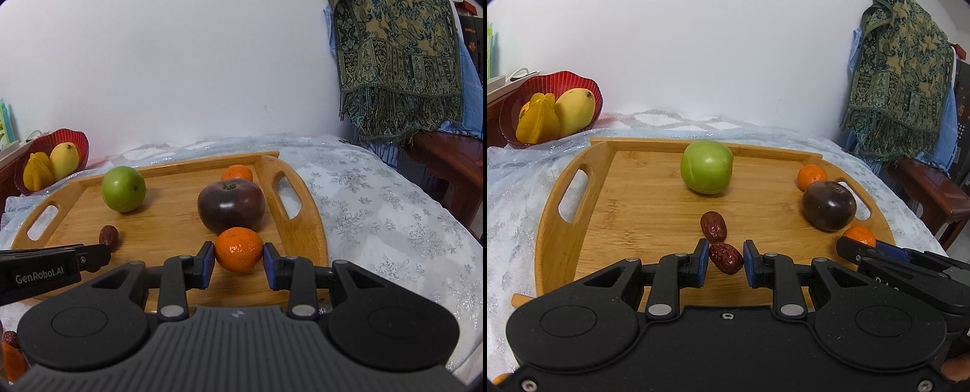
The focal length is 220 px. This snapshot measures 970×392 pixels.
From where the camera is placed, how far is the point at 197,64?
0.533 m

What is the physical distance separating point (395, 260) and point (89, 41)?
0.826m

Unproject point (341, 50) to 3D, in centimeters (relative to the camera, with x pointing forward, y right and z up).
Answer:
(50.0, 29.0, 40.7)

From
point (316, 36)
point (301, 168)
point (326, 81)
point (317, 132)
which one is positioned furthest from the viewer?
point (317, 132)

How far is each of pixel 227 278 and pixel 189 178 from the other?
0.633 ft

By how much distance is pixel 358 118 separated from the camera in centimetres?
48.1

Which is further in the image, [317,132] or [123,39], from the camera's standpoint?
[317,132]

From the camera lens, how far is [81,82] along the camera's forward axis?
1.625 feet

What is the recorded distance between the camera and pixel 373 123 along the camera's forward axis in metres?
0.482

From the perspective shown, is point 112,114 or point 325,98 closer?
point 112,114

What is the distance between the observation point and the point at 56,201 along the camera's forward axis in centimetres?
26.8

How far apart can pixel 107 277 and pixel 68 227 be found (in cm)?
25.4

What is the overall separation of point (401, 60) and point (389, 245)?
60.3 centimetres

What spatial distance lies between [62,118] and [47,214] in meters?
0.464

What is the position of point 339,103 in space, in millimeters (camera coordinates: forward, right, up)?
(623, 315, 282)

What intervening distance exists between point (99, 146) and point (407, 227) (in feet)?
2.554

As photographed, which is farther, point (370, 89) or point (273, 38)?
point (273, 38)

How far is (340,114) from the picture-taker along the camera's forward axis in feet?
1.914

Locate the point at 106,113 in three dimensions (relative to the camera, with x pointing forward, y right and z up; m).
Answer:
(0.560, -0.397, 0.237)

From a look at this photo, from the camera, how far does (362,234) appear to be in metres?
0.215

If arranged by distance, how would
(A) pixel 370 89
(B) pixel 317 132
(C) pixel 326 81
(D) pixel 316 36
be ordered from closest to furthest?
1. (A) pixel 370 89
2. (D) pixel 316 36
3. (C) pixel 326 81
4. (B) pixel 317 132

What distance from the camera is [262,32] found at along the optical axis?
1.646 feet

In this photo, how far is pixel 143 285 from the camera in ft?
0.261
